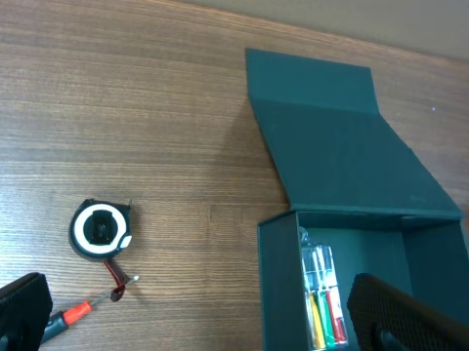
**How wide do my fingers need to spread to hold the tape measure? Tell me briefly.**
The breadth of the tape measure is about 5.4 cm.

